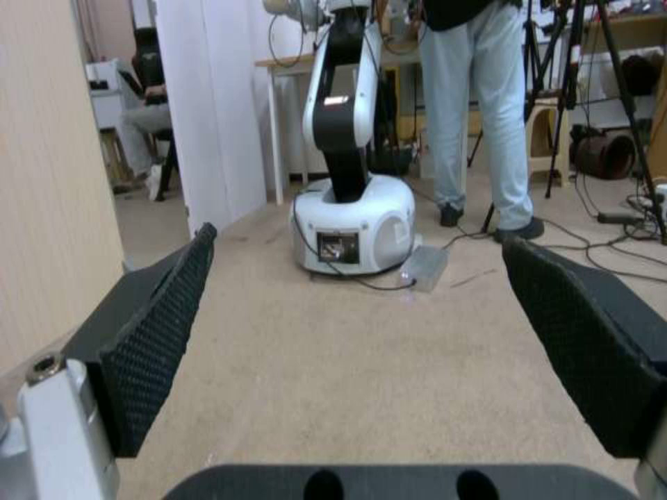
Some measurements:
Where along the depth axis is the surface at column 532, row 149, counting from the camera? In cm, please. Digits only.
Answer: 202.6
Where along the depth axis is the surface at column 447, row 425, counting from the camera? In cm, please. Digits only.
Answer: 73.0
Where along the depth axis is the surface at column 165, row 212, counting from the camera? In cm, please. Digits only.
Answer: 228.2
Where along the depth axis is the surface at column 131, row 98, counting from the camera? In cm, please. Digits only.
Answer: 264.8
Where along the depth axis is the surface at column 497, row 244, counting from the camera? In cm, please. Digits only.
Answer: 143.1
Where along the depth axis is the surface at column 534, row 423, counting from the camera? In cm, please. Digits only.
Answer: 70.6
